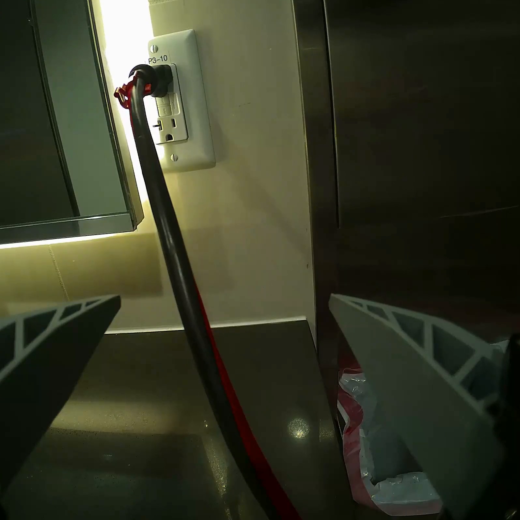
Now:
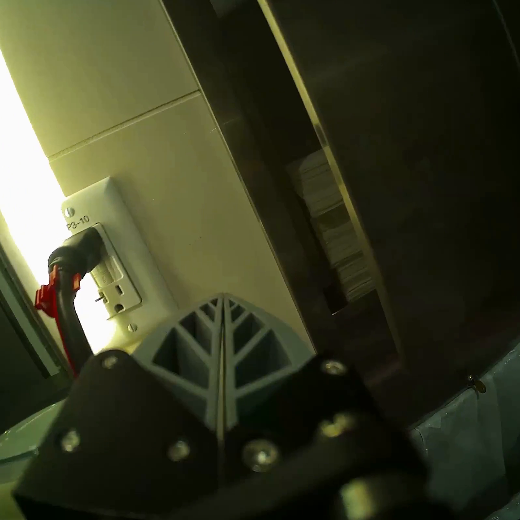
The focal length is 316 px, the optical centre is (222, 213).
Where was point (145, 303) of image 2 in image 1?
[190, 141]
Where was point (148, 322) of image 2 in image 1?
[186, 158]
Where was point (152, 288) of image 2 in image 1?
[198, 132]
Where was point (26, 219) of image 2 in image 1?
[119, 47]
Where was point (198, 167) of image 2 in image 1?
[266, 43]
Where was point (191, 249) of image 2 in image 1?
[238, 111]
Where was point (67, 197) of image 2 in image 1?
[155, 37]
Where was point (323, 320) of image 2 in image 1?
[327, 210]
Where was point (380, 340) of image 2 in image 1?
[371, 251]
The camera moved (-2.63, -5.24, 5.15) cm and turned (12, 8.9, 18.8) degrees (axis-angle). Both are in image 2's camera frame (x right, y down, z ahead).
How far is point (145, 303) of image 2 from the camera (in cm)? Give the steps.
In image 1: (190, 141)
Lens distortion: small
With the camera's turn undone = (190, 141) rotated by (-12, -8.9, -18.8) degrees = (130, 228)
Disparity in y = 228 - 303 = -75 px
Pixels from centre = 228 - 213 = 15 px
Depth = (focal length · move down - pixels from centre · move ahead) / disparity = (316 · (-5.24) - 15 · 5.15) / (-75) = (-1655.84 - 77.25) / (-75) = -1733.09 / (-75) = 23.1 cm
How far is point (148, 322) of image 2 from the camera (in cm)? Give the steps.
In image 1: (186, 158)
Lens distortion: small
With the camera's turn undone = (186, 158) rotated by (-12, -8.9, -18.8) degrees = (131, 246)
Disparity in y = 246 - 322 = -76 px
Pixels from centre = 246 - 213 = 33 px
Depth = (focal length · move down - pixels from centre · move ahead) / disparity = (316 · (-5.24) - 33 · 5.15) / (-76) = (-1655.84 - 169.95) / (-76) = -1825.79 / (-76) = 24.0 cm
